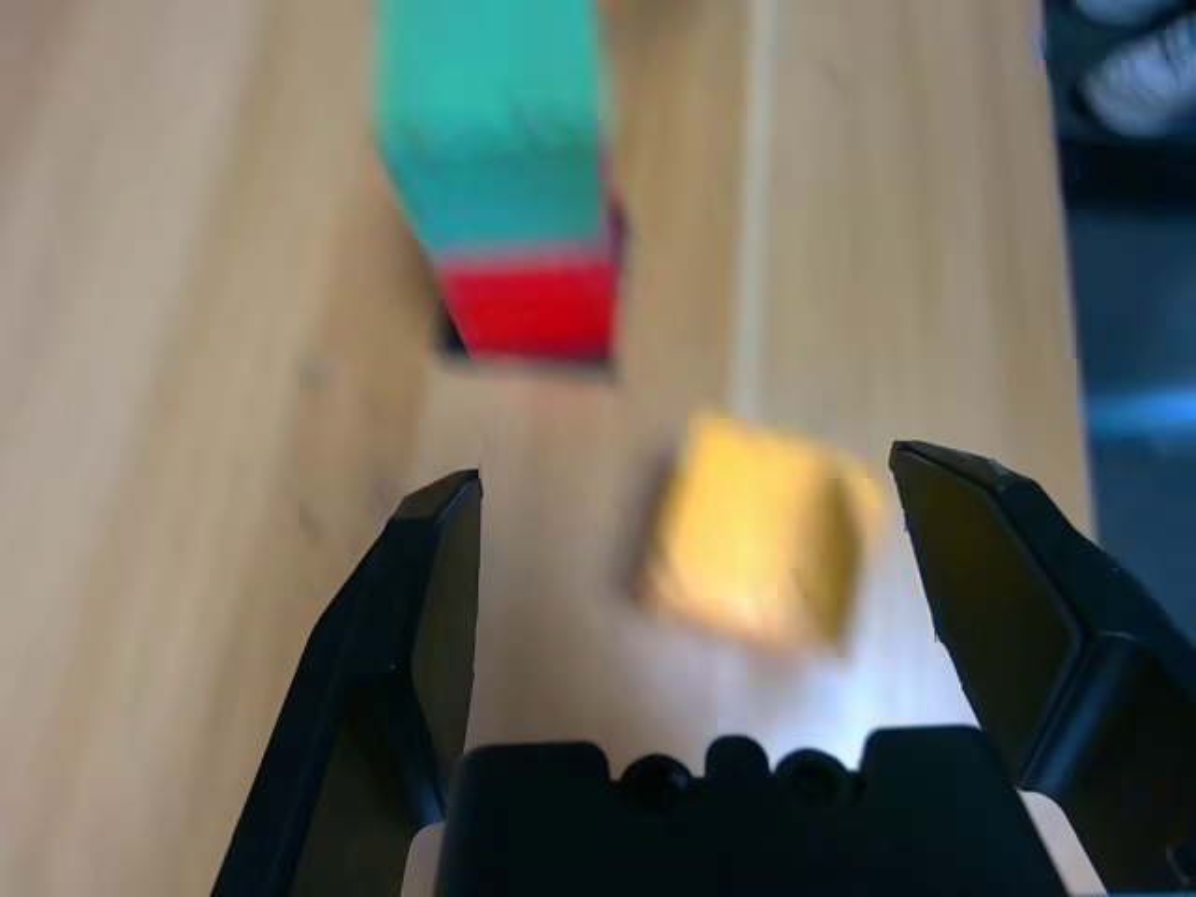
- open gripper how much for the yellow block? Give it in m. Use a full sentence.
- The yellow block is approximately 0.042 meters in width.
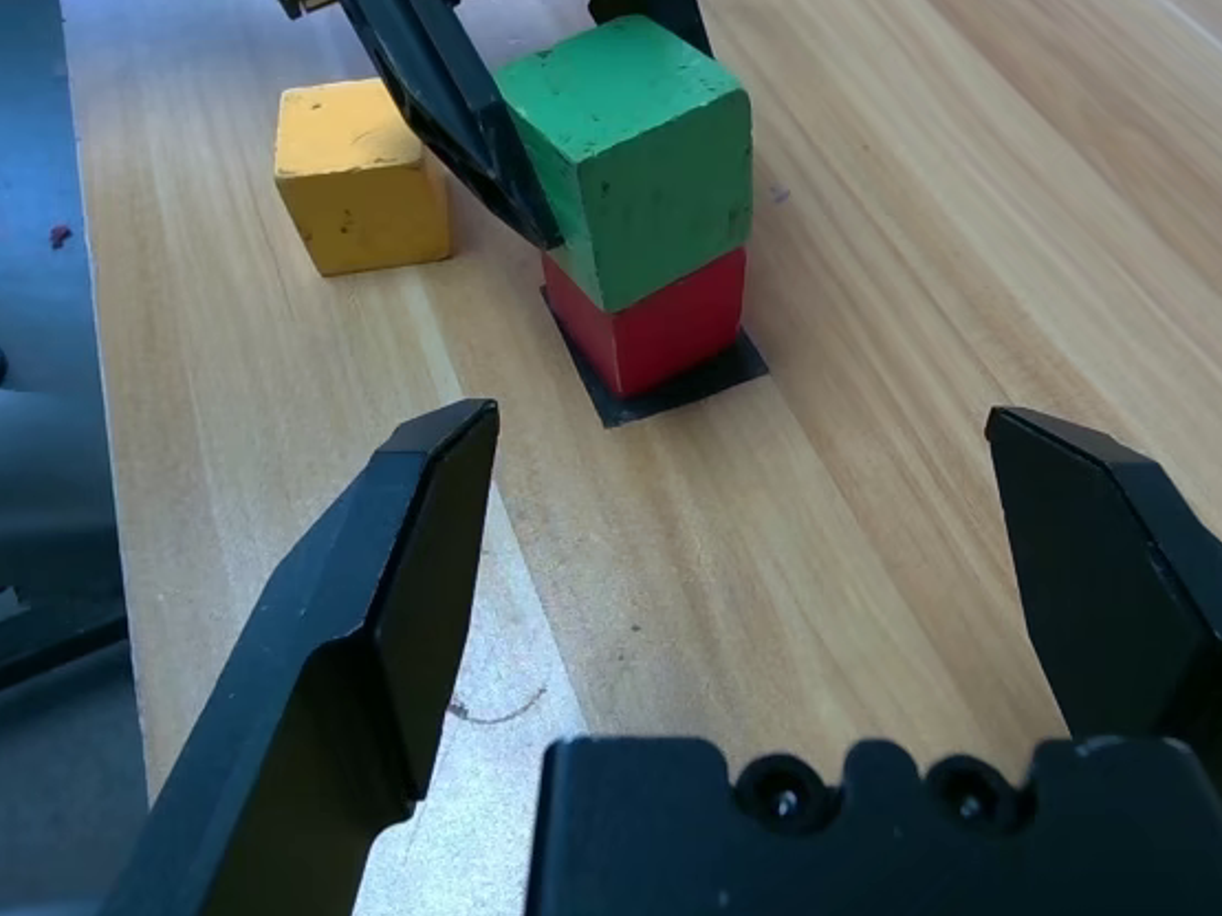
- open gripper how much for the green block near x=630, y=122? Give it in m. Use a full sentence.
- The green block near x=630, y=122 is approximately 0.046 meters in width.
